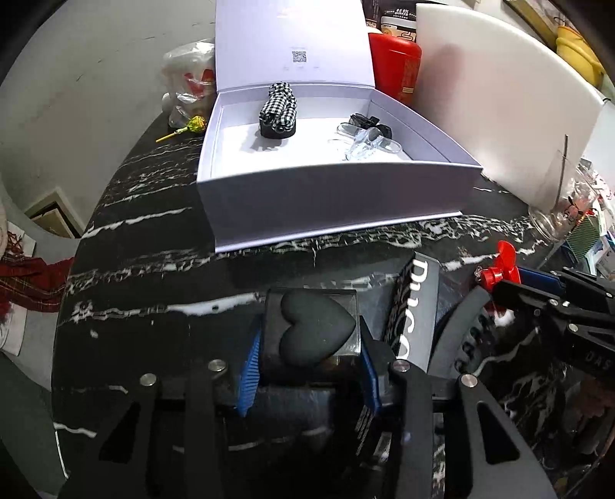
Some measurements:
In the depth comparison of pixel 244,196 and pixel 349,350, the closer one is pixel 349,350.
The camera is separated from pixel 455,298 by one hundred forty-four millimetres.
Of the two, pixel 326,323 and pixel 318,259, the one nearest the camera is pixel 326,323.
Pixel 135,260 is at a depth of one hundred fifty-one millimetres.
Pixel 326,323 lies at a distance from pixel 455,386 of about fifty-nine millimetres.
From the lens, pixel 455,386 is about sixty-six millimetres away.
